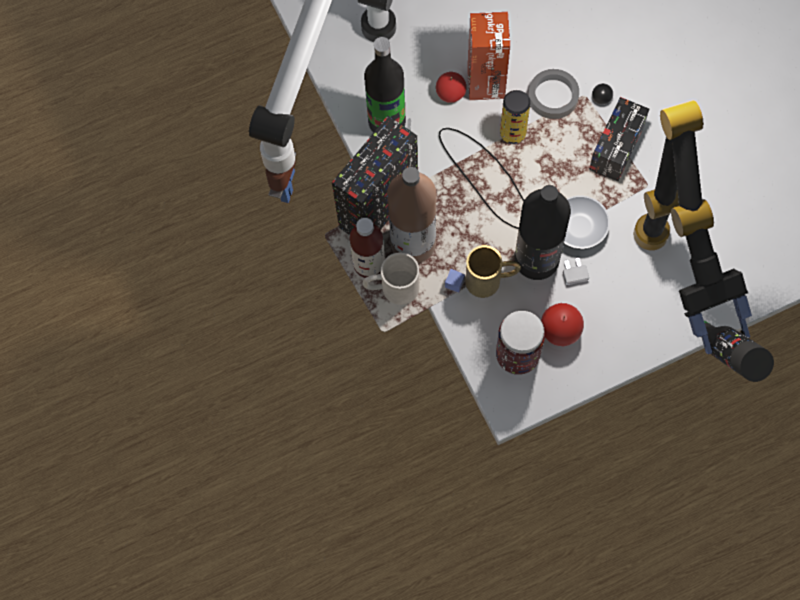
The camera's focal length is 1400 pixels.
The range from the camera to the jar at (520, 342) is 251 centimetres.
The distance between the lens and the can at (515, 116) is 268 centimetres.
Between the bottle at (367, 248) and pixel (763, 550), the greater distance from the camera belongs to pixel (763, 550).
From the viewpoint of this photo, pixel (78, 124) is 384 centimetres away.
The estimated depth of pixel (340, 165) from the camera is 378 centimetres.
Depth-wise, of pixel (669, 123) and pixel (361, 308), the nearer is pixel (669, 123).
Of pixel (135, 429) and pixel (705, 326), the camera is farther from pixel (135, 429).
